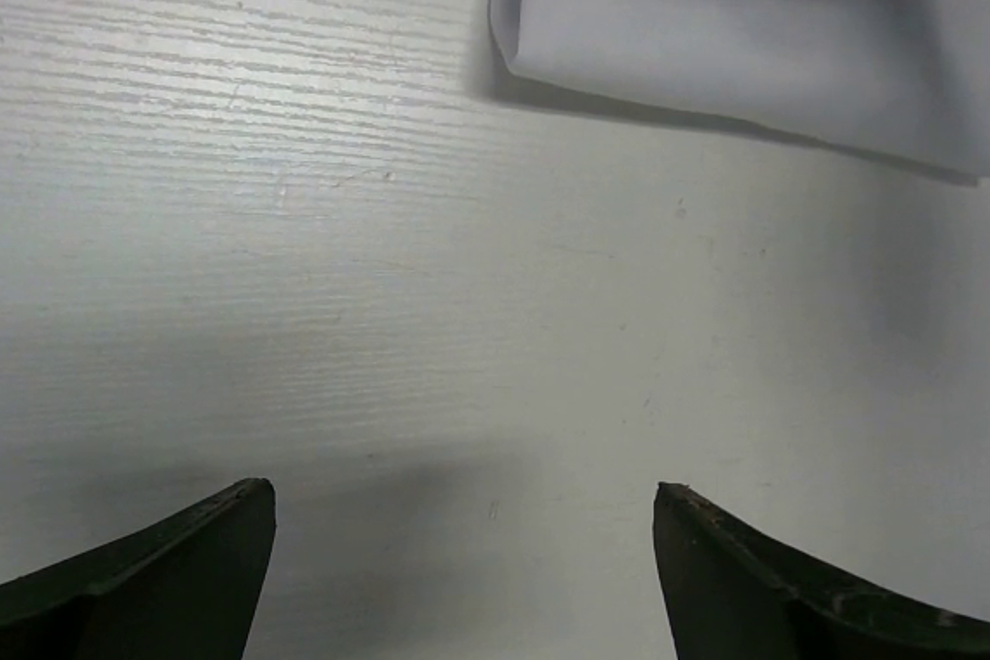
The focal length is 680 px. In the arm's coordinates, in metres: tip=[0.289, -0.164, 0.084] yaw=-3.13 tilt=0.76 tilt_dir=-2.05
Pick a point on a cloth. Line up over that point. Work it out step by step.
Cloth: pixel (788, 59)
Where the gripper would land: (375, 425)
Gap right in the picture ≈ 0.134 m
Gap up in the picture ≈ 0.114 m
Picture right, in the arm's axes = (cos(yaw), sin(yaw)) = (cos(-3.13), sin(-3.13)) = (-1.000, -0.012)
Picture up, in the arm's axes = (-sin(yaw), cos(yaw)) = (0.012, -1.000)
Move = gap right * picture right + gap up * picture up = 0.134 * (-1.000, -0.012) + 0.114 * (0.012, -1.000) = (-0.133, -0.116) m
Target = tip + move = (0.289, -0.164) + (-0.133, -0.116) = (0.156, -0.280) m
Length of the move = sqrt((-0.133)^2 + (-0.116)^2) = 0.176 m
Lined up already (within 0.02 m)? 0.176 >= 0.02, so no
